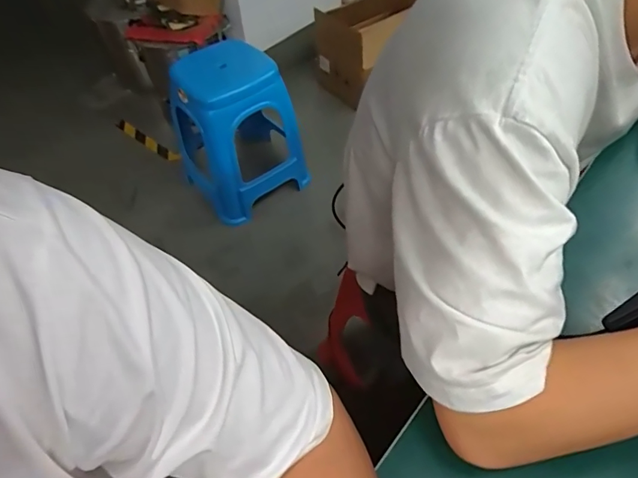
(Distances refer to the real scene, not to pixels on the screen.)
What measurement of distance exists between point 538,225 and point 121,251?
9.84 inches

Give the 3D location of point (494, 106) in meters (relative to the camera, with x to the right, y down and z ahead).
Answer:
(0.106, -0.080, 0.266)

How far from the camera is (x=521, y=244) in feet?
0.916

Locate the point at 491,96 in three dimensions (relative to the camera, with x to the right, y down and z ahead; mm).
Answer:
(105, -87, 268)

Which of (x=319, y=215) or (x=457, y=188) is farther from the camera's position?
(x=319, y=215)

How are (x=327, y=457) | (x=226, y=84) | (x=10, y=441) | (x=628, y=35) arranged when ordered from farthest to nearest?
(x=226, y=84), (x=628, y=35), (x=327, y=457), (x=10, y=441)

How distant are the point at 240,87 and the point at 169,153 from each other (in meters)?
0.641

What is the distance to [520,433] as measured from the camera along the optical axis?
11.70 inches

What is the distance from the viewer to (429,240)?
12.44 inches

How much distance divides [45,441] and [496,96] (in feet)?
0.955

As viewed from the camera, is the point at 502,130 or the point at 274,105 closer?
the point at 502,130

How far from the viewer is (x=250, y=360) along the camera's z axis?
10.06 inches

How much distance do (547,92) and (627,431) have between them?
0.228 metres

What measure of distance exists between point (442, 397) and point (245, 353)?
16.1cm

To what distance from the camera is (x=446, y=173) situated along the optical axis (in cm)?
29.0

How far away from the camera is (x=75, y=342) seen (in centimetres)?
16.8

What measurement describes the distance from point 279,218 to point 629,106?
1195 mm

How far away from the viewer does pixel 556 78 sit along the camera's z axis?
0.863 feet

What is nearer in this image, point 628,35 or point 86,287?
point 86,287

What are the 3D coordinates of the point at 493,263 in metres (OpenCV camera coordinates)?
(0.111, 0.016, 0.283)

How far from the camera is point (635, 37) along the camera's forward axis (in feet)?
1.172

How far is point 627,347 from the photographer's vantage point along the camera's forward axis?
0.996 feet

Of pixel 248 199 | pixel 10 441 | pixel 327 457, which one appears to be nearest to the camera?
pixel 10 441
